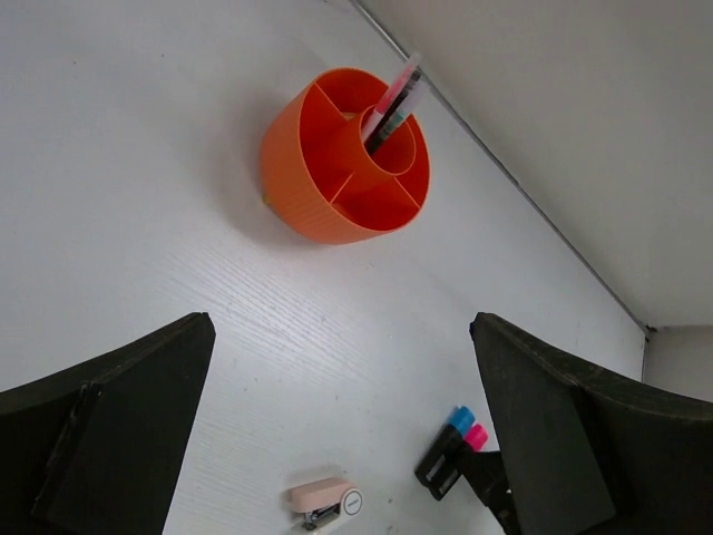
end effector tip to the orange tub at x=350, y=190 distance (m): 0.26
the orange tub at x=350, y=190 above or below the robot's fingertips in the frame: above
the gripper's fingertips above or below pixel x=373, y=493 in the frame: above
